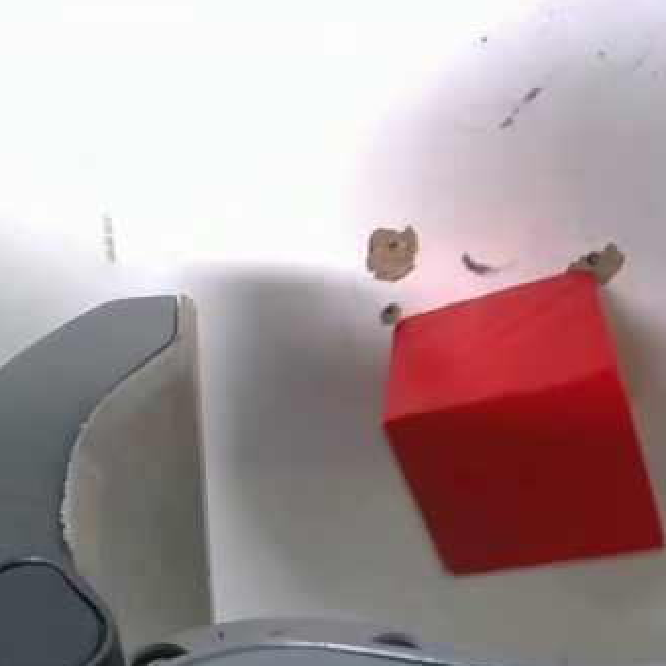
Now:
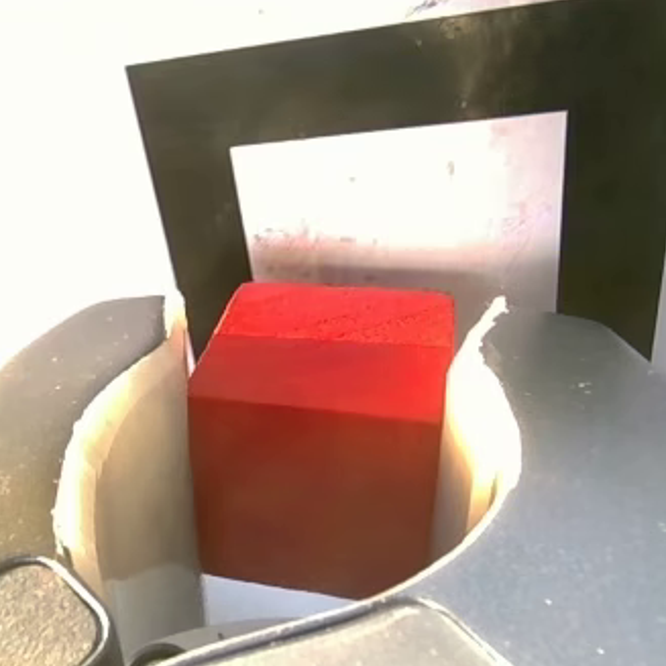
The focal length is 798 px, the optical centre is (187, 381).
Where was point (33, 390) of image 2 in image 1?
moved
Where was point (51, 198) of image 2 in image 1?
out of view
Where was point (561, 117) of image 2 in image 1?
out of view
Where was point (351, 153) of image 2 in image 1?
out of view
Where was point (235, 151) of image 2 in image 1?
out of view
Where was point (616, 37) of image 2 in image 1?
out of view
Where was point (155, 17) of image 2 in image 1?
out of view
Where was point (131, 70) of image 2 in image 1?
out of view
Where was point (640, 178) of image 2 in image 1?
out of view
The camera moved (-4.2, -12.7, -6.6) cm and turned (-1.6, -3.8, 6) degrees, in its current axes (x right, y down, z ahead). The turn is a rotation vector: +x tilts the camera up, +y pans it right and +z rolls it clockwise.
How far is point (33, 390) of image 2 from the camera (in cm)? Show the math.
Same point in image 1: it moved, so can't triangulate
Depth by eye ≈ 9.6 cm
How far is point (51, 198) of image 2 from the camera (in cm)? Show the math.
Same point in image 1: out of view, so can't triangulate
Depth by eye ≈ 17.6 cm
